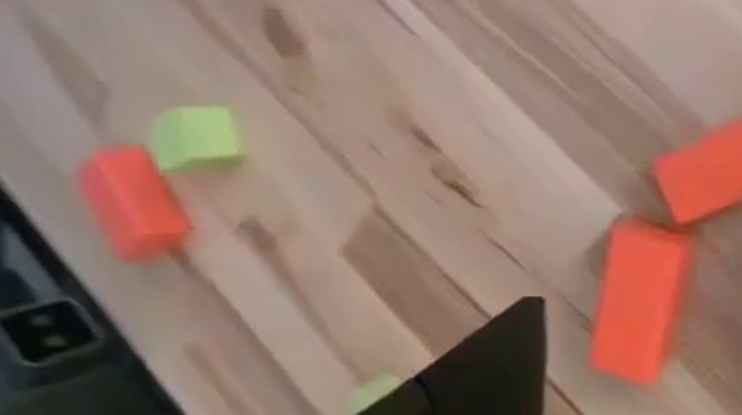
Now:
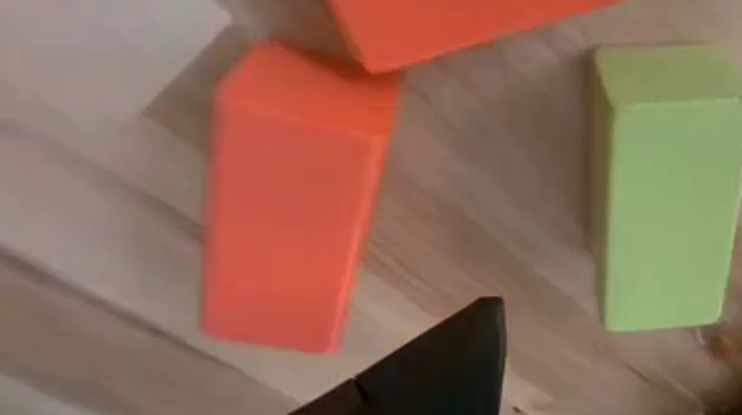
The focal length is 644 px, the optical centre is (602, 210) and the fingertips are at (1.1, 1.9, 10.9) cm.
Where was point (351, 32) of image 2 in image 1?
[671, 206]
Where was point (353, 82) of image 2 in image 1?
[673, 234]
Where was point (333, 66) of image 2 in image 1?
[664, 228]
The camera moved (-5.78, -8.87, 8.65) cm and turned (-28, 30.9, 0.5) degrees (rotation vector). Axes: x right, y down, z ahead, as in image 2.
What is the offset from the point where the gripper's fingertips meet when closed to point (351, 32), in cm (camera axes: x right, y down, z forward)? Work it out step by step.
In image 1: (671, 206)
Lens distortion: small
With the camera's turn undone = (671, 206) rotated by (28, -30.9, -0.5) degrees = (277, -165)
Disparity in y = -165 - 32 = -197 px
Pixels from centre = -165 - 210 = -375 px
Depth = (focal length × move down - pixels from centre × move ahead) / disparity = (644 × (-8.87) - (-375) × 8.65) / (-197) = (-5712.28 - (-3243.75)) / (-197) = -2468.53 / (-197) = 12.5 cm
Right of the camera = (x - centre x) × depth / focal length = (351 - 602) × 12.5 / 644 = -4.9 cm
Down from the camera = (y - centre y) × depth / focal length = (32 - 210) × 12.5 / 644 = -3.5 cm
From the fingertips = (right, down, depth) - fingertips = (-4.9, -3.5, 12.5) - (1.1, 1.9, 10.9) = (-6.0, -5.4, 1.6) cm
Would the fingertips close on that exact spot? no
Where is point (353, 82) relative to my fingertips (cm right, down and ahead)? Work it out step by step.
In image 1: (673, 234)
Lens distortion: small
With the camera's turn undone = (673, 234) rotated by (28, -30.9, -0.5) degrees = (283, -126)
Disparity in y = -126 - 82 = -208 px
Pixels from centre = -126 - 210 = -336 px
Depth = (focal length × move down - pixels from centre × move ahead) / disparity = (644 × (-8.87) - (-336) × 8.65) / (-208) = (-5712.28 - (-2906.4)) / (-208) = -2805.88 / (-208) = 13.5 cm
Right of the camera = (x - centre x) × depth / focal length = (353 - 602) × 13.5 / 644 = -5.2 cm
Down from the camera = (y - centre y) × depth / focal length = (82 - 210) × 13.5 / 644 = -2.7 cm
From the fingertips = (right, down, depth) - fingertips = (-5.2, -2.7, 13.5) - (1.1, 1.9, 10.9) = (-6.3, -4.6, 2.6) cm
Would the fingertips close on that exact spot? no
